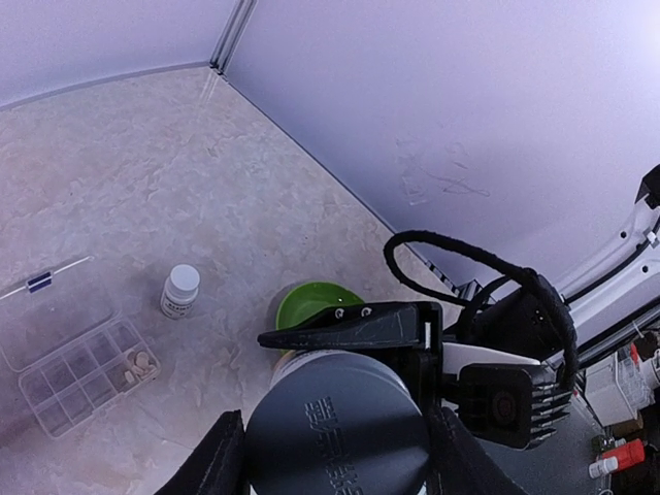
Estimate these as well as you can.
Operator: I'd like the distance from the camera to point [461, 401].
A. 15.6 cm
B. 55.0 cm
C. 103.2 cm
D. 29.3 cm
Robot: A. 15.6 cm
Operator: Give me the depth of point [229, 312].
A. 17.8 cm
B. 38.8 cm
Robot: B. 38.8 cm
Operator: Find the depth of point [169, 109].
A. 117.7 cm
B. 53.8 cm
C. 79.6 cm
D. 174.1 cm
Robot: B. 53.8 cm
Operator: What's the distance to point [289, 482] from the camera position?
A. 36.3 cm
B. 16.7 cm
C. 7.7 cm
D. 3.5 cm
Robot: C. 7.7 cm
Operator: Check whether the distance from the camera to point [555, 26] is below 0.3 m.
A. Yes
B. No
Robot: B. No
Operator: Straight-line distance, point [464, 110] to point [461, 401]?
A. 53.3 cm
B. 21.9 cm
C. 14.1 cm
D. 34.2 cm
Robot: A. 53.3 cm
